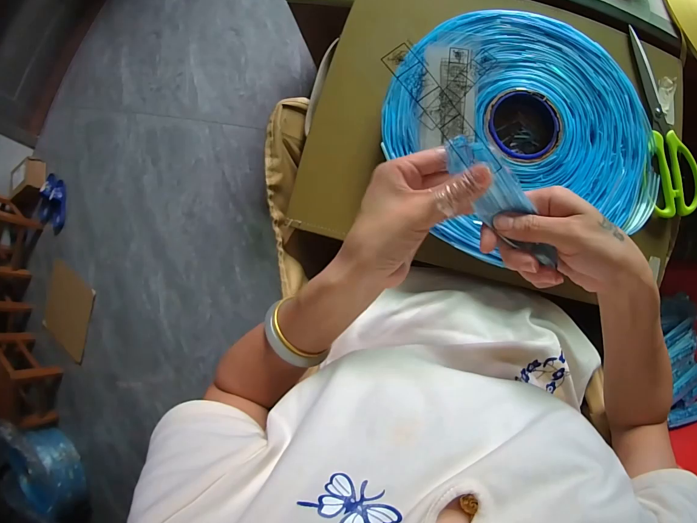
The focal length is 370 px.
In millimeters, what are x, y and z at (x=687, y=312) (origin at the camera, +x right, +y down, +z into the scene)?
(596, 107, 455)

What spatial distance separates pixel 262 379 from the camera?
0.30m

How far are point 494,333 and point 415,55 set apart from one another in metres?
0.26

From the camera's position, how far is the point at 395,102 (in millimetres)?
350

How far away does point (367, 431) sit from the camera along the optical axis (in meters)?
0.20

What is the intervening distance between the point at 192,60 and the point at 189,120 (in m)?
0.28

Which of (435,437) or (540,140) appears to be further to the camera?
(540,140)

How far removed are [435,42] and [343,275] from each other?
27.0cm

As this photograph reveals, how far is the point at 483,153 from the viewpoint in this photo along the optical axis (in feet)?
0.73

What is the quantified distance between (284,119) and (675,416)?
764mm

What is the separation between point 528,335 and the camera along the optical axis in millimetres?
326

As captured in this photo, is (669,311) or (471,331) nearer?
(471,331)

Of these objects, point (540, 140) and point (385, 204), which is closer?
point (385, 204)

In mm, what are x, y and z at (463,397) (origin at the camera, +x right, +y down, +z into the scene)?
(72, 90, 224)

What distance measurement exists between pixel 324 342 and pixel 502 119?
29.7 centimetres

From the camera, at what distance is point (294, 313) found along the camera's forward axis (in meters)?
0.27

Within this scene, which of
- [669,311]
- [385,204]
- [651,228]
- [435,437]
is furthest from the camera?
[669,311]

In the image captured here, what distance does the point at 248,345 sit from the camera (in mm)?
304

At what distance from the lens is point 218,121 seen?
1.11 metres

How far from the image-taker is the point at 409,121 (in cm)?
34.9

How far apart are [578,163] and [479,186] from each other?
19.0 centimetres

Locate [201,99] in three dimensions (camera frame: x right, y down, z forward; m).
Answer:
(-0.532, -0.547, 1.145)

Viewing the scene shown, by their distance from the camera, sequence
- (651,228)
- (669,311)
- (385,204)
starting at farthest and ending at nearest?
(669,311)
(651,228)
(385,204)
